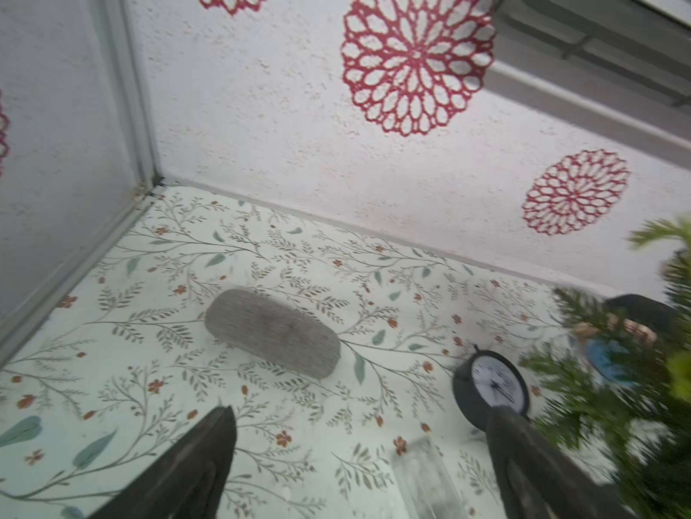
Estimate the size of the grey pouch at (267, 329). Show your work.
True span: about 15.6 cm
Edge pixels: (210, 305), (338, 359)
Apparent span = sqrt((338 - 210)^2 + (359 - 305)^2) = 139 px
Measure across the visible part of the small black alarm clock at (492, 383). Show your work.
True span: about 9.2 cm
Edge pixels: (455, 397), (520, 374)
Apparent span = sqrt((520 - 455)^2 + (397 - 374)^2) = 69 px
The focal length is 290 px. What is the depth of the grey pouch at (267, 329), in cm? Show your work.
Distance from the camera = focal length * true span / apparent span = 290 * 15.6 / 139 = 32.5 cm
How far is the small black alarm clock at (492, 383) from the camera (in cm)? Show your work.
Distance from the camera = focal length * true span / apparent span = 290 * 9.2 / 69 = 38.7 cm
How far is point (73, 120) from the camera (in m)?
0.350
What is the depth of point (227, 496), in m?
0.068
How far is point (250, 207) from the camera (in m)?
0.506
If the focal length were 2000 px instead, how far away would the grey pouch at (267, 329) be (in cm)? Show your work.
Distance from the camera = focal length * true span / apparent span = 2000 * 15.6 / 139 = 224.5 cm
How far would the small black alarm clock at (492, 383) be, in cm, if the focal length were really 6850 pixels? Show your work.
Distance from the camera = focal length * true span / apparent span = 6850 * 9.2 / 69 = 913.3 cm
